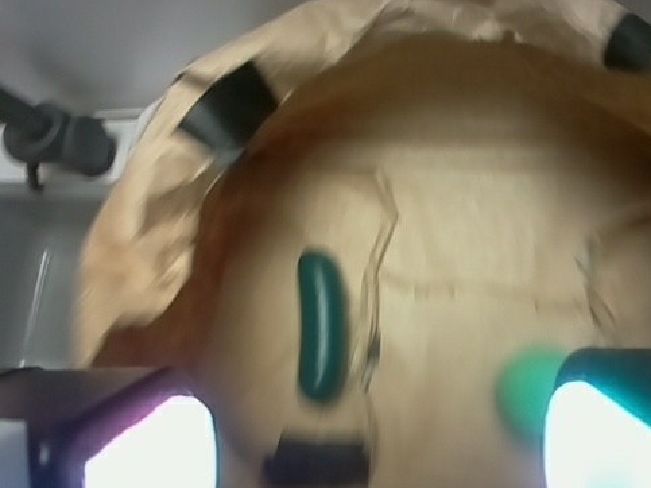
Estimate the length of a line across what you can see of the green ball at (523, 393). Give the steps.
Physical size ≈ 4.1 cm
Opposite edges: (512, 433), (538, 346)
Size in the image = √((538 - 512)² + (433 - 346)²) = 91 px
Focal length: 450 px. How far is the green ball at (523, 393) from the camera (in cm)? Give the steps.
Distance = focal length · physical size / size in the image = 450 · 4.1 / 91 = 20.3 cm
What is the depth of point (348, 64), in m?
0.172
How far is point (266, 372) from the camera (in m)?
0.229
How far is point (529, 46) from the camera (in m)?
0.161
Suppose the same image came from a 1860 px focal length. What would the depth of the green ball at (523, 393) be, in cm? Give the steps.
Distance = focal length · physical size / size in the image = 1860 · 4.1 / 91 = 83.8 cm
